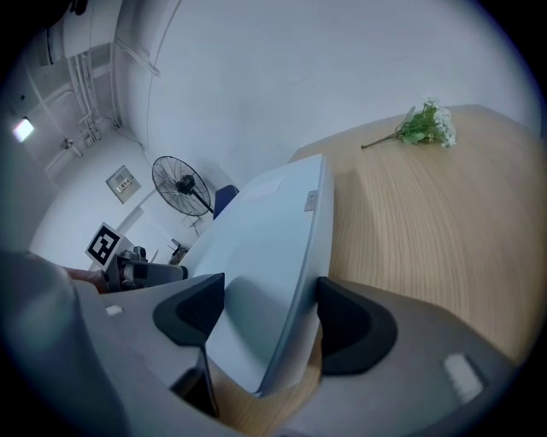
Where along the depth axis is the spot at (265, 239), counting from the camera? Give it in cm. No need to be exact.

11 centimetres

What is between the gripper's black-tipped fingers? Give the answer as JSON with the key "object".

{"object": "flat white box"}

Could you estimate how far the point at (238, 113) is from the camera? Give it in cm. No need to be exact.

68 centimetres

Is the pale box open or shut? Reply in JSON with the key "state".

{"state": "shut"}

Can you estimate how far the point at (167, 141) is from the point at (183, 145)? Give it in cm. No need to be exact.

35 centimetres

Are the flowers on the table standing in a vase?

No, they're lying flat.

